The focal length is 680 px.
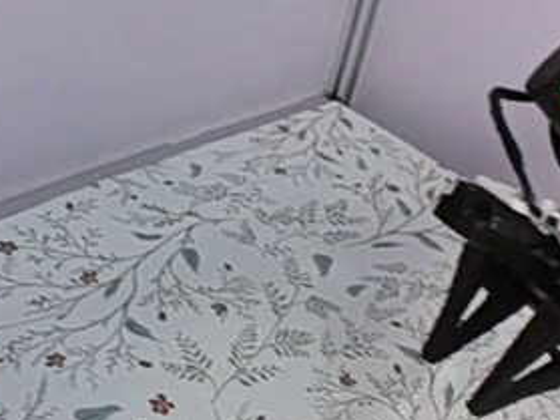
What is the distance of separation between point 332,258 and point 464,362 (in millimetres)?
153

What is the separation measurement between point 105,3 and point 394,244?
13.72 inches

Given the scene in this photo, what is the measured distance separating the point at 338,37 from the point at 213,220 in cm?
37.9

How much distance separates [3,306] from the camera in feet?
1.558

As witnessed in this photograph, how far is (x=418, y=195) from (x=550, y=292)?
1.273 feet

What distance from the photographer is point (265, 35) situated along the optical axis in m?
0.767

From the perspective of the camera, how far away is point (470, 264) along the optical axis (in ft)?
1.345

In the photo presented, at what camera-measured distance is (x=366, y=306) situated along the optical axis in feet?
1.882

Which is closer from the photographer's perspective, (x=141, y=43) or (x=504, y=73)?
(x=141, y=43)

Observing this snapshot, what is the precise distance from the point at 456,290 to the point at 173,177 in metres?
0.334

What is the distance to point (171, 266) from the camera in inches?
21.97

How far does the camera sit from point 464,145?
0.851m

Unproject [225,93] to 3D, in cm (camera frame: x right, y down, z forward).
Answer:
(-6.1, -13.3, 77.0)

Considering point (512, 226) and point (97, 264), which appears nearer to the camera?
point (512, 226)

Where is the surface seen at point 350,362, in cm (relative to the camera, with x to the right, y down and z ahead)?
(5.5, 11.7, 51.7)

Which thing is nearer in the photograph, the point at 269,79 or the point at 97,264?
the point at 97,264

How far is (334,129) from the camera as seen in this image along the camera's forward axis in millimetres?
820

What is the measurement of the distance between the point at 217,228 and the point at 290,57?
30.2 cm

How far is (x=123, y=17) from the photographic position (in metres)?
0.588

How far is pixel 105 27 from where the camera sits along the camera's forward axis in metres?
0.580

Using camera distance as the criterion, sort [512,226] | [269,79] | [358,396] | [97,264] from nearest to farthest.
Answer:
[512,226], [358,396], [97,264], [269,79]

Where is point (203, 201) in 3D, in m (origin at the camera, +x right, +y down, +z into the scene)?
(-0.072, -0.008, 0.640)

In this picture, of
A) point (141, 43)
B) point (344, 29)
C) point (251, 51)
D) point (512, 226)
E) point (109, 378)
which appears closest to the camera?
point (512, 226)
